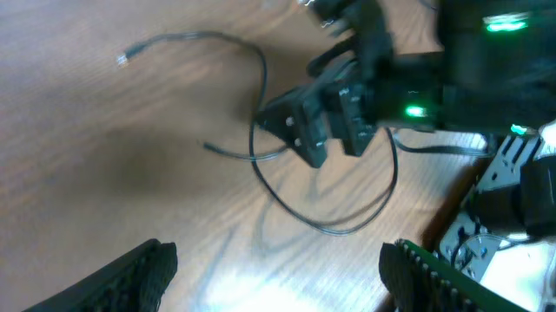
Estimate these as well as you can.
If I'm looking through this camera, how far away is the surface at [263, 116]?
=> 25.6 centimetres
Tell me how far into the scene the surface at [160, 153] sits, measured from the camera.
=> 35.2 centimetres
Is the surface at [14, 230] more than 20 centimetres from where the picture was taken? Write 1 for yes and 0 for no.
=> 1
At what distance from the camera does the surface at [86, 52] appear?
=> 37.4 centimetres
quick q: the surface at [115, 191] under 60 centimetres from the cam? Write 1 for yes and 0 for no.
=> 1
